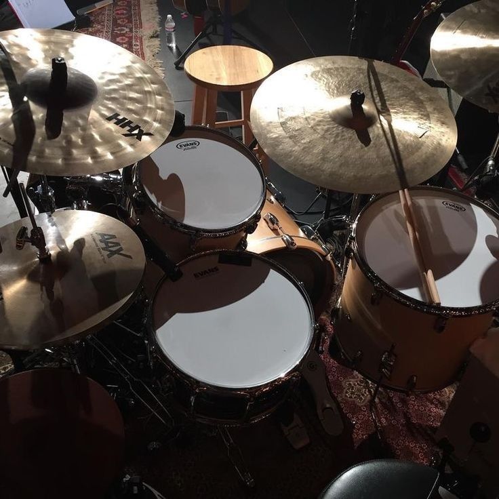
(1) Could you tell me the width of the snare drum at (231,335)?
Solution: I'd estimate 1.2 feet.
(2) Measure the width of the drum hoop at (229,389) from the image.
Solution: That'd be about 1.2 feet.
(3) please estimate depth for the drum stick at (417,249)
Solution: The drum stick at (417,249) sits about 6.3 feet away.
